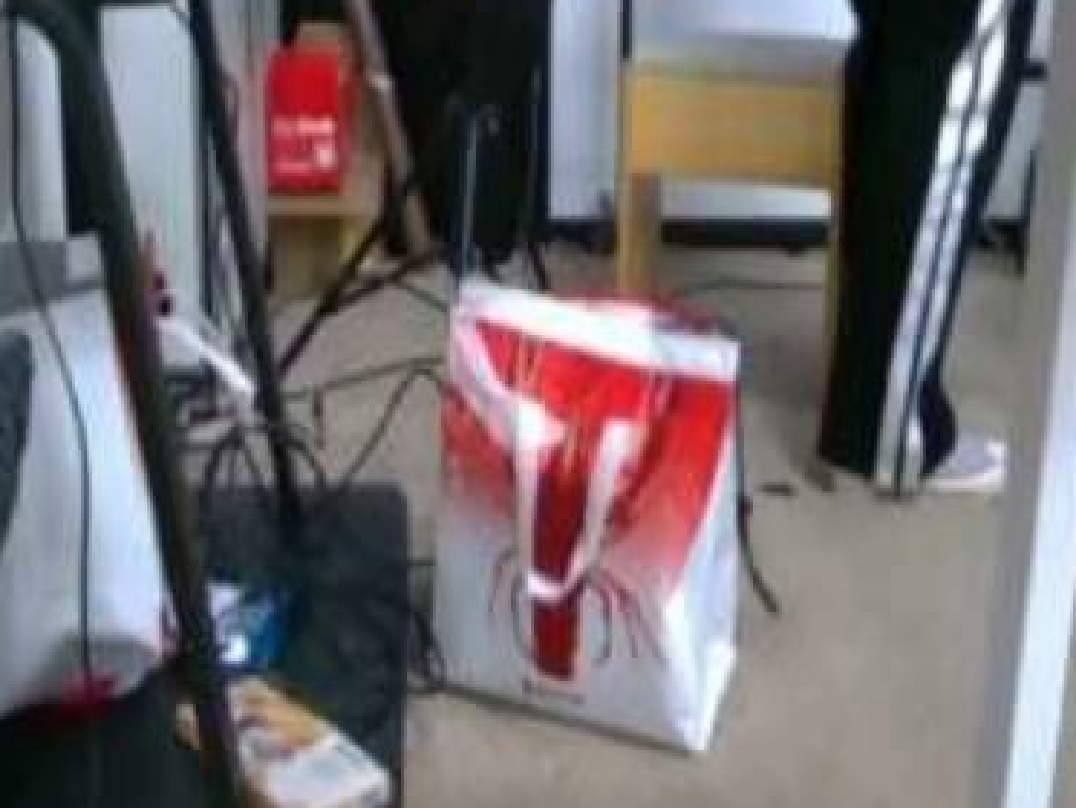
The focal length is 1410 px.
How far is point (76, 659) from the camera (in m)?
1.17
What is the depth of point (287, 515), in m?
1.54
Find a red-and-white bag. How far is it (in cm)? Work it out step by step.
Pixel: (587, 494)
Endpoints: (438, 508), (735, 522)
Size in the image = sqrt((735 - 438)**2 + (522 - 508)**2) = 297 px
Actual size ~ 29.2 cm
Depth = focal length * actual size / size in the image = 1410 * 29.2 / 297 = 138.6 cm
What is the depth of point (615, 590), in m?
1.33
